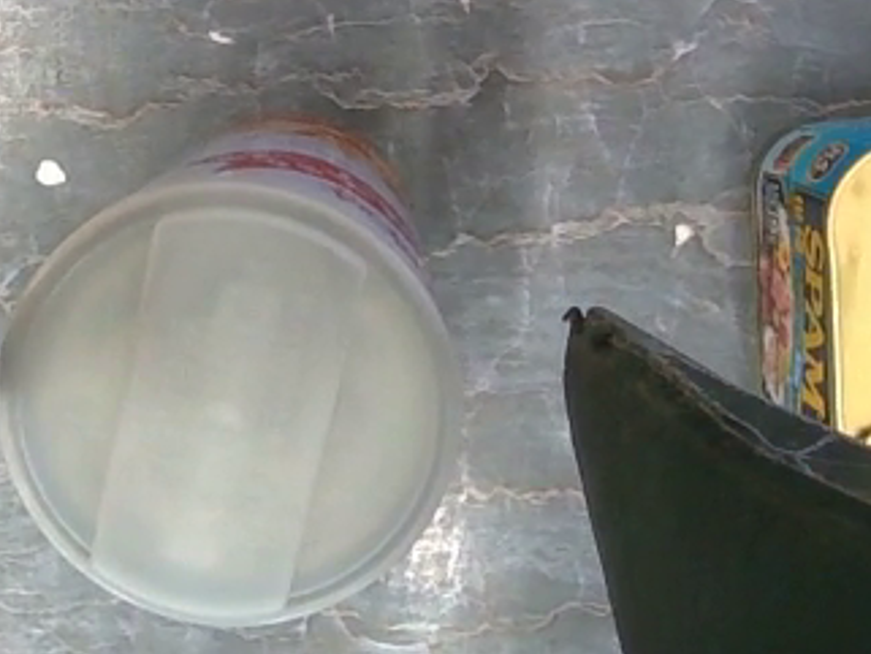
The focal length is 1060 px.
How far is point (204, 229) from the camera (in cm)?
14.5
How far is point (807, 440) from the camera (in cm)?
9.7
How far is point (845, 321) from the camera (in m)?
0.212
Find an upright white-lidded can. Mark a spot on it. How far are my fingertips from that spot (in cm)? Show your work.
Where the fingertips would meet: at (277, 348), depth ≈ 14.9 cm
Upright white-lidded can: at (229, 438), depth ≈ 15.0 cm
Forward = object depth - fingertip depth = 15.0 - 14.9 = 0.1 cm
Right of the fingertips ≈ -0.7 cm
Down from the fingertips ≈ 1.3 cm
Distance = sqrt(forward^2 + right^2 + down^2) = sqrt(0.1^2 + (-0.7)^2 + 1.3^2) = 1.5 cm
